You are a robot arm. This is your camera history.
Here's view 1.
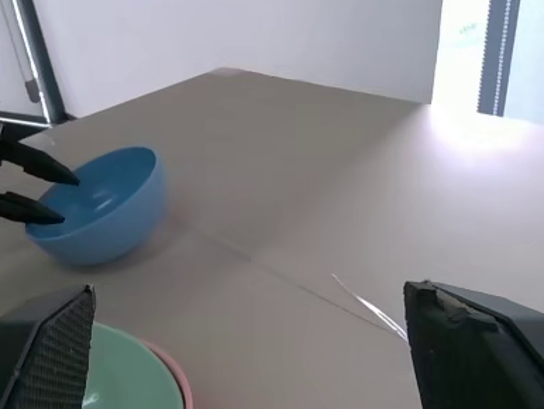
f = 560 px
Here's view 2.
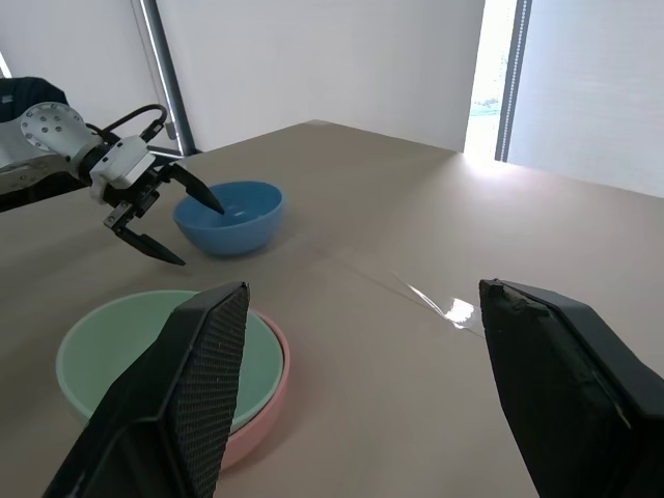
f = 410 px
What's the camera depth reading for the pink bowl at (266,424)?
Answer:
24.8 cm.
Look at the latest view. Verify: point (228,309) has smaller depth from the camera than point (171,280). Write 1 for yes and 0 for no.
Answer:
1
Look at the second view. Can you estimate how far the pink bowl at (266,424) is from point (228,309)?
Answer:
18.7 cm.
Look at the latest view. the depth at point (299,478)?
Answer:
25.6 cm.
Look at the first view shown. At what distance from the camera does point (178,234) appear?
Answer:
50.8 cm.
